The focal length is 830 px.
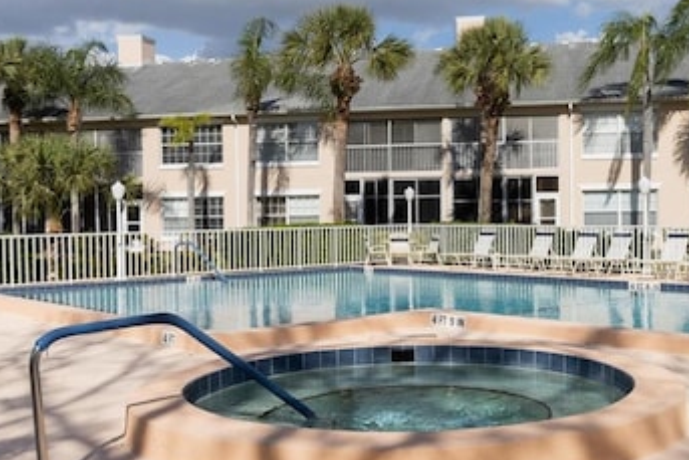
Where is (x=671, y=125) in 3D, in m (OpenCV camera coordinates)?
(10.14, -3.25, 24.84)

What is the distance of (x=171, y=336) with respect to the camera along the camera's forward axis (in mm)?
9107

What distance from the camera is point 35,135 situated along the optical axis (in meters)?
31.2

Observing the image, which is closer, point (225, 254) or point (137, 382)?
point (137, 382)

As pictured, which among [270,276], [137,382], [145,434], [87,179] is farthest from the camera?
[87,179]

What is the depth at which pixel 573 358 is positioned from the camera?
23.6 ft

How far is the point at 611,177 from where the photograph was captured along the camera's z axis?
25.6m

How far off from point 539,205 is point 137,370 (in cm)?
2100

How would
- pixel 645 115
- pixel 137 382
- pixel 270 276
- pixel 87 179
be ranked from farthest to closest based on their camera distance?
pixel 87 179 > pixel 645 115 > pixel 270 276 > pixel 137 382

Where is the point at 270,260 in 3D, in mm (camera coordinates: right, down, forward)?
(-1776, 736, 20667)

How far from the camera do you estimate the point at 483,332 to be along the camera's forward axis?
997 cm

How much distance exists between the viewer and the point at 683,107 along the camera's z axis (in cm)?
2455

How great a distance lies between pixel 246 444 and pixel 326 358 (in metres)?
3.60

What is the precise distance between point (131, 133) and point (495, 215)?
13.6 m

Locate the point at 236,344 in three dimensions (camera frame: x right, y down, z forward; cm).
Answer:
(-114, 123, 910)

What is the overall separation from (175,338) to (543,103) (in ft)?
63.7

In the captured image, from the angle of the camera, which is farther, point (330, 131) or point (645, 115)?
point (330, 131)

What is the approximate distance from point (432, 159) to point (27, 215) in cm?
1301

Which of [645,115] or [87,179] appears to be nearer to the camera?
[645,115]

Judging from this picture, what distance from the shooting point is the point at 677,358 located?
7832 millimetres

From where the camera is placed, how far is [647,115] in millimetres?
23106

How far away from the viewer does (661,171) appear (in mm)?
24900

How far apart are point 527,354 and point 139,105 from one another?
2657 cm
